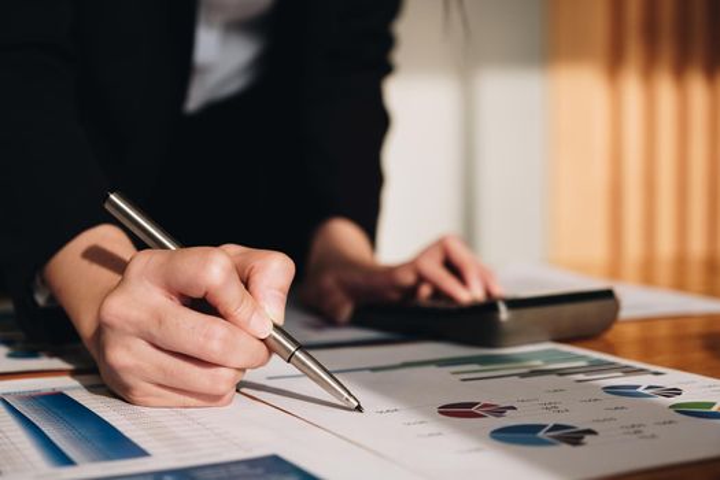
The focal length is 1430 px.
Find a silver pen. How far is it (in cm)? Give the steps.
Location: (277, 332)
Opposite edges: (107, 198), (362, 409)
Span in the image = √((362 - 107)² + (409 - 198)²) = 331 px
Actual span ≈ 14.3 cm
Distance = focal length · actual span / span in the image = 1430 · 14.3 / 331 = 61.8 cm
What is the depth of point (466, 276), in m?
0.811
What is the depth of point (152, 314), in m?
0.611
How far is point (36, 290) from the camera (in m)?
0.733
